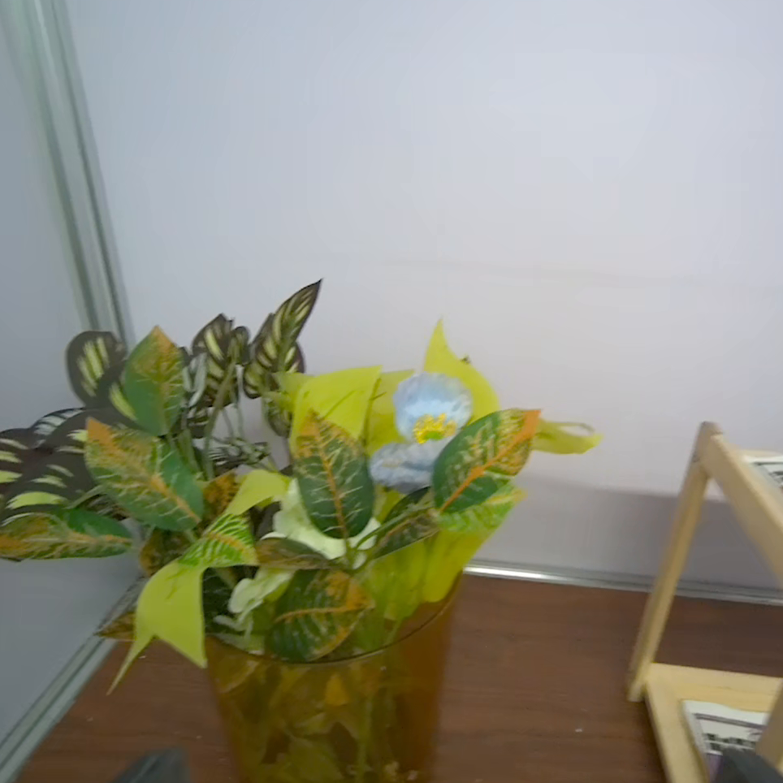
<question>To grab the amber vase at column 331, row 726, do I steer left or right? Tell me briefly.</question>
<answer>Hmm, left.</answer>
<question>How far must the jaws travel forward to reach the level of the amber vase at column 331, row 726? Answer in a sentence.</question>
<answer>It's 13.5cm.</answer>
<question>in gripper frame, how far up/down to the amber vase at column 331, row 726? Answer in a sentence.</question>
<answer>Shift 17.5cm down.</answer>
